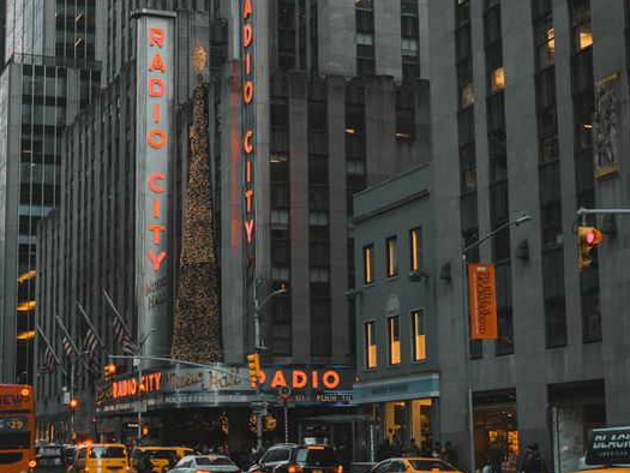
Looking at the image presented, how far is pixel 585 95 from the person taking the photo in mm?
41110

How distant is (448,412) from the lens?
1895 inches

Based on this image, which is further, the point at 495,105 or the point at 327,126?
the point at 327,126

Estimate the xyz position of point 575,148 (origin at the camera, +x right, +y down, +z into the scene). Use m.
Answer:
(9.09, -3.08, 41.16)

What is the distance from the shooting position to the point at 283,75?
7393 centimetres

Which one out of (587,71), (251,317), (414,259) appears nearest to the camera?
(587,71)

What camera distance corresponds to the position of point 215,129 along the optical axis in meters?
74.6

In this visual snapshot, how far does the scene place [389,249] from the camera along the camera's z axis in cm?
5417

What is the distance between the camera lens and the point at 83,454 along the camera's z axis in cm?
4514

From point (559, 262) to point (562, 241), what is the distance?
836 mm

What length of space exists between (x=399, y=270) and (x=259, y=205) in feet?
63.5

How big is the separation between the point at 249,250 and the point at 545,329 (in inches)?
1211

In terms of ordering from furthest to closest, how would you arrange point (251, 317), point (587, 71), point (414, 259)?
1. point (251, 317)
2. point (414, 259)
3. point (587, 71)

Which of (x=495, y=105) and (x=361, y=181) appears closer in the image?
(x=495, y=105)

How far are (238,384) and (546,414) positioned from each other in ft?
92.5

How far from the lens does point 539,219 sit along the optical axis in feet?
141

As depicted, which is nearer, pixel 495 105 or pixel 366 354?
pixel 495 105

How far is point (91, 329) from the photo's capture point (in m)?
72.1

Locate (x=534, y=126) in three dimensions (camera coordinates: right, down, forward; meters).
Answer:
(8.12, -4.06, 43.60)

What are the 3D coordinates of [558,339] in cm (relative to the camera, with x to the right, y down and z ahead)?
(867, 365, 4201)

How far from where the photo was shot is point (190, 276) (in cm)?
7227

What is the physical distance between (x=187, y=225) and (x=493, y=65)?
30.8 m

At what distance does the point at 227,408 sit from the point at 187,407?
127 inches
